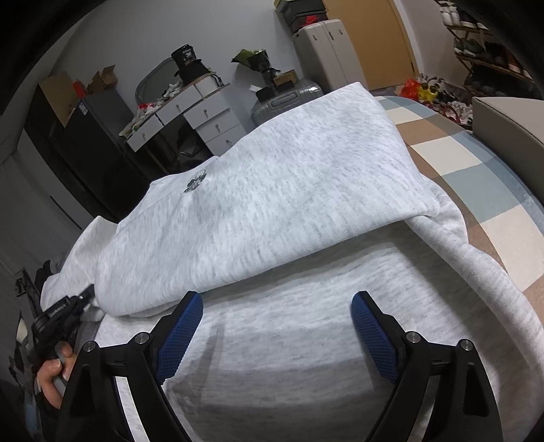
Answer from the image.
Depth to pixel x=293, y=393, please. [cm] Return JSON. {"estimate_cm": 9.6}
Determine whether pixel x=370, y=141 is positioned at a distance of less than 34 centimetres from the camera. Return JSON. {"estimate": true}
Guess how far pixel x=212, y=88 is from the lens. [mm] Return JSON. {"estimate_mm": 1151}
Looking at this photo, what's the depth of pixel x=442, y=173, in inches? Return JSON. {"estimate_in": 5.6}
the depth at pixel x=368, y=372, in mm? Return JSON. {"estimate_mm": 87}
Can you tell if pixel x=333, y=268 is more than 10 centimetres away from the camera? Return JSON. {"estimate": true}
